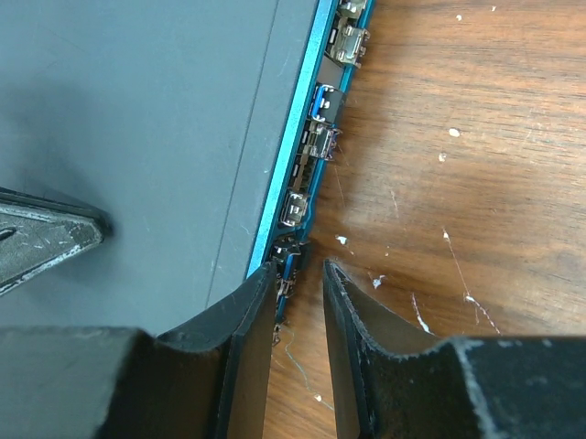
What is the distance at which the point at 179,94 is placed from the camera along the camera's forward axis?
0.499ft

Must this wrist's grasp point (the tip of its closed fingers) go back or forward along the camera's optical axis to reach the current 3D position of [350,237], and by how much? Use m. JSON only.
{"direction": "forward", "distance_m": 0.021}

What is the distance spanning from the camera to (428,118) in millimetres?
148

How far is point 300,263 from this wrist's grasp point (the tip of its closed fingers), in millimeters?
15

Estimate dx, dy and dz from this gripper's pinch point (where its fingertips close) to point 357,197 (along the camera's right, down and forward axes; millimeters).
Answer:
(28, -31, 16)

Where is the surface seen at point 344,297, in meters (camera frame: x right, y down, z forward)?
(0.012, 0.020, 0.101)

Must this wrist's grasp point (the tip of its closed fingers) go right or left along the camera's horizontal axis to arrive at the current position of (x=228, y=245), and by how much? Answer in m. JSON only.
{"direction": "left", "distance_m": 0.028}

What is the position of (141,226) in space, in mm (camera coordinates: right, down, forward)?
(-77, 1, 173)

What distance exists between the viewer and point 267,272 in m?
0.129

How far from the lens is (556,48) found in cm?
12.6

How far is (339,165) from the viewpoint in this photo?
0.551 ft

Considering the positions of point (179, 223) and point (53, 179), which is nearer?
point (179, 223)

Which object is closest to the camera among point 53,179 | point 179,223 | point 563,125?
point 563,125

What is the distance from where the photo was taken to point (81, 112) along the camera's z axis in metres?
0.182

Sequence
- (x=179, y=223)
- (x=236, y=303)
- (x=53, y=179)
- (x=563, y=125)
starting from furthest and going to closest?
(x=53, y=179) → (x=179, y=223) → (x=563, y=125) → (x=236, y=303)

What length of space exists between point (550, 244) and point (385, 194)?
0.214 ft

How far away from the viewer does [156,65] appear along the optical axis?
0.156 metres

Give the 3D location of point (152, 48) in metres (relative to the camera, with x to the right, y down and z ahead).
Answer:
(-0.065, -0.077, 0.156)

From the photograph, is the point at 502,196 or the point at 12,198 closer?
the point at 502,196

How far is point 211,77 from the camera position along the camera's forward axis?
14.4cm

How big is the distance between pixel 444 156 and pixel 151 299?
0.151 meters

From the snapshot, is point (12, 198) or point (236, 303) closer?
point (236, 303)

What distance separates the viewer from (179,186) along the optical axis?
15.8 cm

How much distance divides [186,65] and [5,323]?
0.227 meters

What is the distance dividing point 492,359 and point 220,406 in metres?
0.046

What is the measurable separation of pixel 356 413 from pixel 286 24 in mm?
123

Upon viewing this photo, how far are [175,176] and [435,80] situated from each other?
0.383 feet
